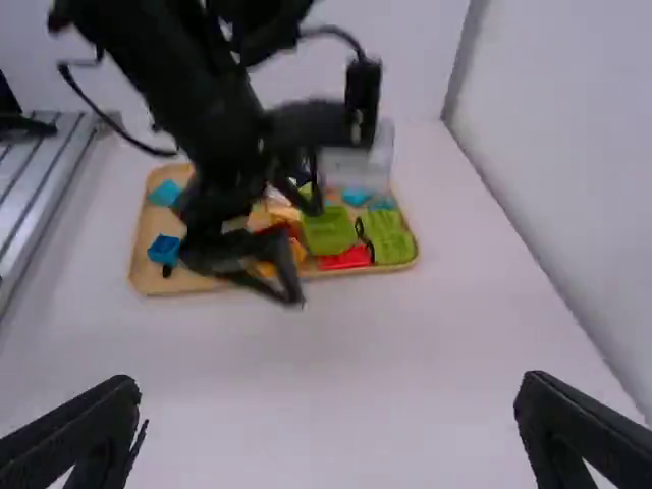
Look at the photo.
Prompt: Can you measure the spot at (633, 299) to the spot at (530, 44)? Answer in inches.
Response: 15.3 in

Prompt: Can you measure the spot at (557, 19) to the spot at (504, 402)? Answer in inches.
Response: 19.6 in

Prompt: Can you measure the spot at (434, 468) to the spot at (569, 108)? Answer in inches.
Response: 18.5 in

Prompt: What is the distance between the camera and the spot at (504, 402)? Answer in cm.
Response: 41.4 cm

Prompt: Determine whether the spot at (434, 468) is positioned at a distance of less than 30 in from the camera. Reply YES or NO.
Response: YES

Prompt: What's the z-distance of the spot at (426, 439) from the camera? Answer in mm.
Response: 385 mm

